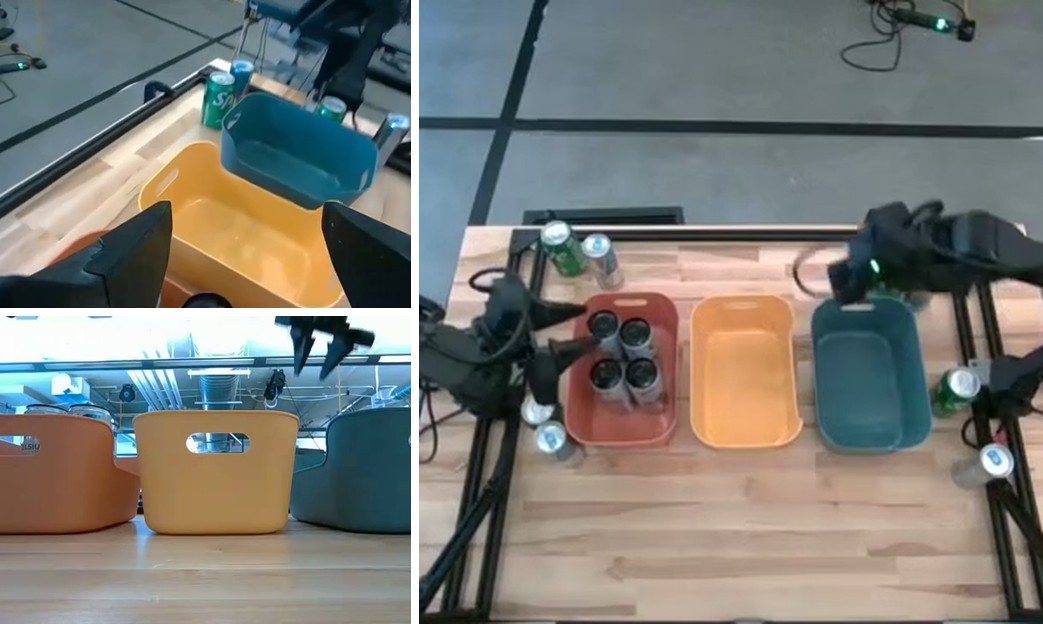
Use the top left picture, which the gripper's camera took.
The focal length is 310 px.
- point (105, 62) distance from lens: 256.0 centimeters
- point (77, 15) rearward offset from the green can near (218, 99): 246.7 centimeters
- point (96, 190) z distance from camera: 53.8 centimeters
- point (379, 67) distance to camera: 100.2 centimeters
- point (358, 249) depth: 8.1 centimeters
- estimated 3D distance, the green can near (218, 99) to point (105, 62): 217.9 centimeters
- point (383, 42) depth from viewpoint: 111.6 centimeters
